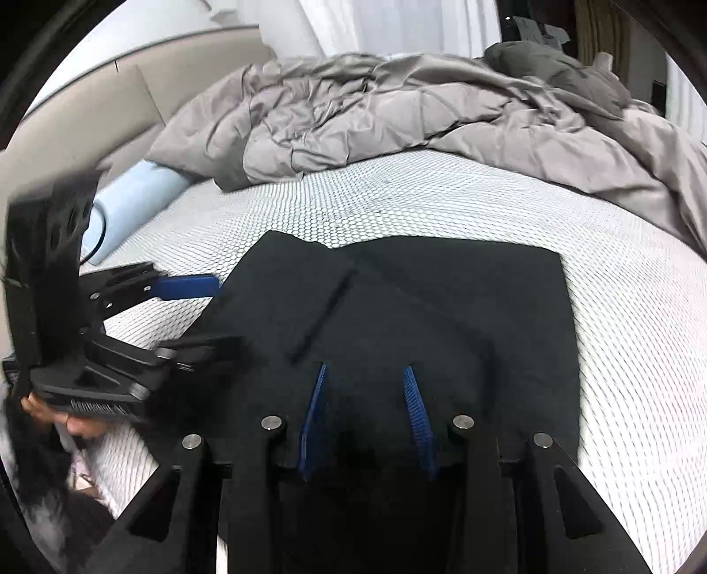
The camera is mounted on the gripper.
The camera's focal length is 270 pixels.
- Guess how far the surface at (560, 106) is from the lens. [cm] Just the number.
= 35.3
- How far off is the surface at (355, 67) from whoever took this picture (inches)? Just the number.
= 19.4
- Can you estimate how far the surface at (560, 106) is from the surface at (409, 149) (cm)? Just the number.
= 36.6
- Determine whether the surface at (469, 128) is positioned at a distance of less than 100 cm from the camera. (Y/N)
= Y
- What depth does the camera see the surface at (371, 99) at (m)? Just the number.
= 0.488
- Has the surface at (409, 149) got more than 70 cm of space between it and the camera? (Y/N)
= N
